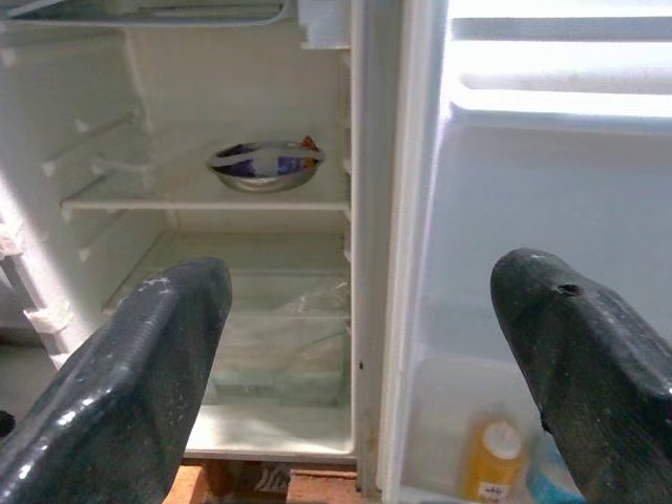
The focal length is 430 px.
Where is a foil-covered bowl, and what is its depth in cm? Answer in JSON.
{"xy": [265, 164], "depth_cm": 56.1}
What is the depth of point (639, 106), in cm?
21.7
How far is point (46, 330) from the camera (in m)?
0.538
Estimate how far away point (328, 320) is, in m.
0.600
